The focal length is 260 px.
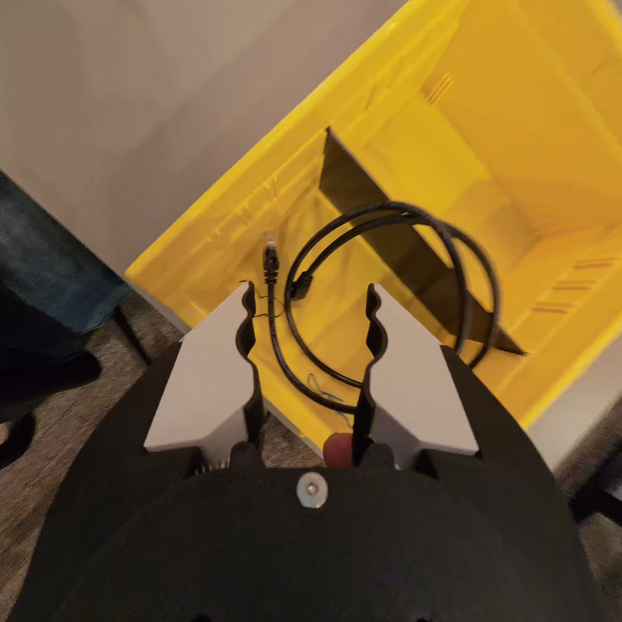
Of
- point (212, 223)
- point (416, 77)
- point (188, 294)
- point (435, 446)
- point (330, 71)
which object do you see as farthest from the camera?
point (330, 71)

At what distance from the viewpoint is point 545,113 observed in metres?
0.186

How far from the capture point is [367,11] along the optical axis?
0.748 ft

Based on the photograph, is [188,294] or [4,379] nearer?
[188,294]

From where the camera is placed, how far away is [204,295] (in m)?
0.201

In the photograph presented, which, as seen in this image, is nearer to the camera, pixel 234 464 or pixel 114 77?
pixel 234 464

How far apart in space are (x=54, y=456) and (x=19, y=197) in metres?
1.053

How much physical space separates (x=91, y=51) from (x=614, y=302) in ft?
1.369

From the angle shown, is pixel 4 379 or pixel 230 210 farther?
pixel 4 379

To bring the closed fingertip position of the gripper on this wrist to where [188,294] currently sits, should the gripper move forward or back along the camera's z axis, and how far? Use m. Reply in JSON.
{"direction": "forward", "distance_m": 0.026}

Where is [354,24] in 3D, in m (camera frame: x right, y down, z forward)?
(0.038, -0.250, 0.228)

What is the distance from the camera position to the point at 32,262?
0.238 m

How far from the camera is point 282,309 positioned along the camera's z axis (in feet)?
0.760

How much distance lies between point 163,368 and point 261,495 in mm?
51

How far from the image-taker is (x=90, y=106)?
209 mm

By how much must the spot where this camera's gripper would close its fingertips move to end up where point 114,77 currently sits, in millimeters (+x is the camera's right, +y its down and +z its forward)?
(-158, -173, 57)

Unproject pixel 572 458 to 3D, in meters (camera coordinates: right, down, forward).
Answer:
(1.095, 0.619, 1.092)

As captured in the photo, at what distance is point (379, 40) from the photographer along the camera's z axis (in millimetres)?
131

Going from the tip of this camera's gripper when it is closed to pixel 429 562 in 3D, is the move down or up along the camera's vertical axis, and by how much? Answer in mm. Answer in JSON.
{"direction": "down", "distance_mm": 55}

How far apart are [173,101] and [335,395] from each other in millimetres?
287

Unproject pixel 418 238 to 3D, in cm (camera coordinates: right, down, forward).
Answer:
(7.0, -4.7, 17.2)

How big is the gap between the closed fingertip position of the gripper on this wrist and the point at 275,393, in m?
0.086

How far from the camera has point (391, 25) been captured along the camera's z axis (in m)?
0.131

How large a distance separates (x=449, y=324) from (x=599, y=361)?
0.615ft

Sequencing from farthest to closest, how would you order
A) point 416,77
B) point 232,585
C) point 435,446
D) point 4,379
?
point 4,379 > point 416,77 > point 435,446 > point 232,585

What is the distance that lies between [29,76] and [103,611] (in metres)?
0.337

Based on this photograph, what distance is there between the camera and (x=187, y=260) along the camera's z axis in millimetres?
150
